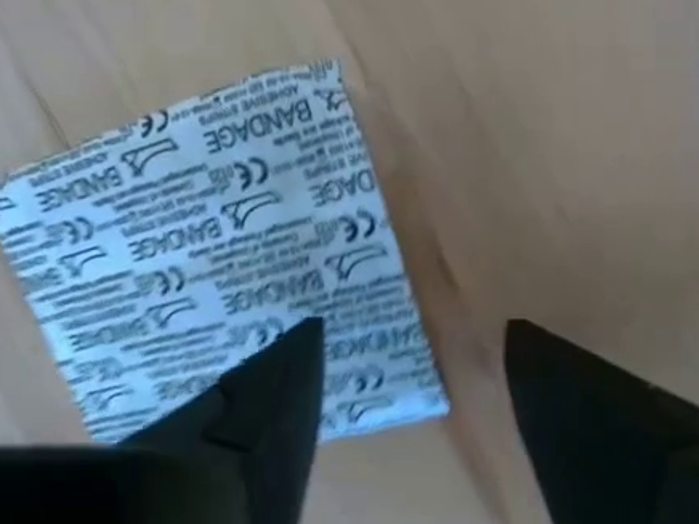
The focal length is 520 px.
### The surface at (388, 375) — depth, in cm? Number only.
11.8

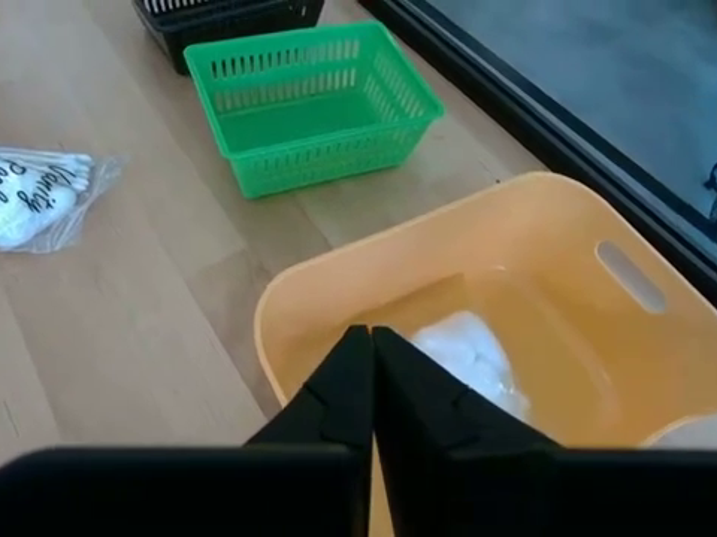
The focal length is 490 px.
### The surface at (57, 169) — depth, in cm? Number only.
30.4

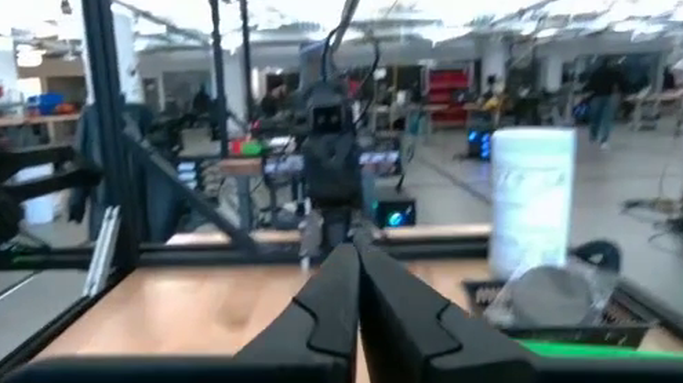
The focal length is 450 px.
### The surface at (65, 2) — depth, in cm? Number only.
464.6

